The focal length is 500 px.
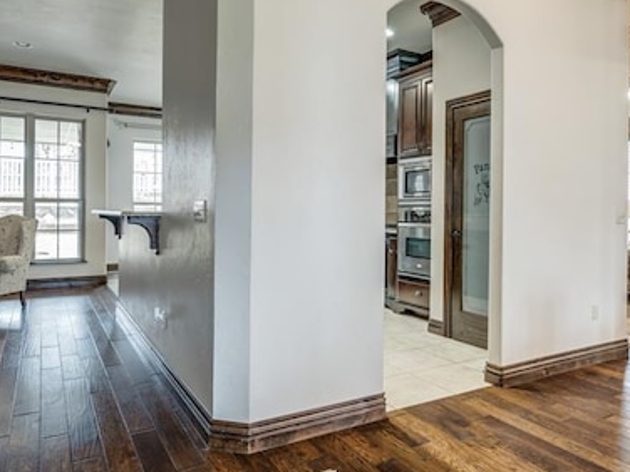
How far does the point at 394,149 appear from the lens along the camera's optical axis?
223 inches

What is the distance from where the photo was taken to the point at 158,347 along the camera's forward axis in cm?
363

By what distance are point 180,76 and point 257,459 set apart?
2.19 metres

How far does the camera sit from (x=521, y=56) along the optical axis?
3.16 metres

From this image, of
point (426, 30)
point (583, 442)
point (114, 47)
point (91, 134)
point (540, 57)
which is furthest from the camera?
point (91, 134)

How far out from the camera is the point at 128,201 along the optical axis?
30.4 ft

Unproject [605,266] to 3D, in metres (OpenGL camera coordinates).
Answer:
(2.22, -0.23, -3.66)

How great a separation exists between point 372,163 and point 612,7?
2.60 m

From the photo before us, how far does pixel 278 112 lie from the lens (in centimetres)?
240

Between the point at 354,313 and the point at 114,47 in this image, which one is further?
the point at 114,47

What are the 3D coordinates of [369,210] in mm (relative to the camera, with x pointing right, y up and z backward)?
(300, 143, -2668)

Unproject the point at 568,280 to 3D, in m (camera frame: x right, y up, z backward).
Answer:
(1.82, -0.32, -3.46)

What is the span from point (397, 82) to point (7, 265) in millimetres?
4647

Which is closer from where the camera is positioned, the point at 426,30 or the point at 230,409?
the point at 230,409

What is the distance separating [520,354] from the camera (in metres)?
3.26

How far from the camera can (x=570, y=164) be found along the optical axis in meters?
3.43

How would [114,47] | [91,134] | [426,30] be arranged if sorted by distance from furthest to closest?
[91,134]
[114,47]
[426,30]

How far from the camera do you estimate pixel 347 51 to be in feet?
8.36

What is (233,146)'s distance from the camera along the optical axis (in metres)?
2.37

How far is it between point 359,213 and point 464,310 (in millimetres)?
2069

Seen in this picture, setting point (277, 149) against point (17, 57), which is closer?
point (277, 149)

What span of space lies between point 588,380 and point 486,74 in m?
2.42

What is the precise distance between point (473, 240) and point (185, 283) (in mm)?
2451
